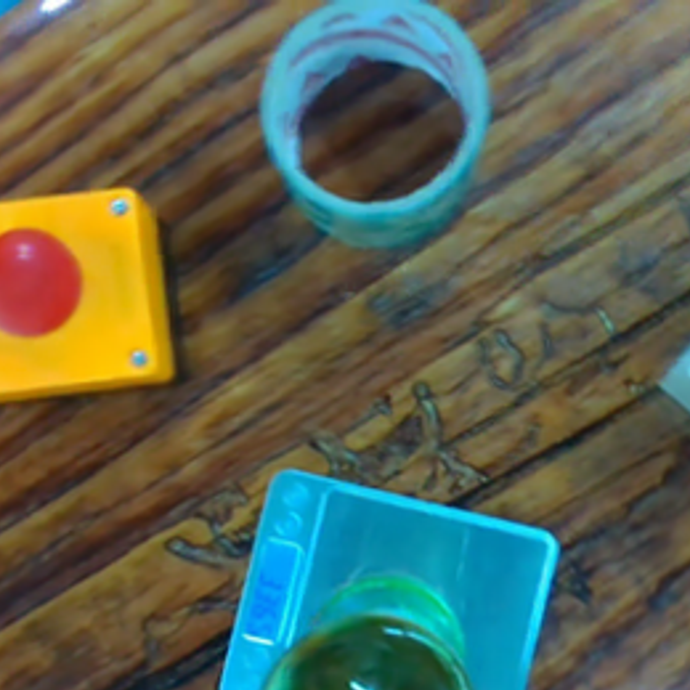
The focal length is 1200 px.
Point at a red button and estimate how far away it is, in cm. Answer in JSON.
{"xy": [27, 279], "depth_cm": 44.2}
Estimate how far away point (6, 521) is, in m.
0.521
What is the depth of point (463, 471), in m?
0.522
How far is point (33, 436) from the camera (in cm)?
52.1
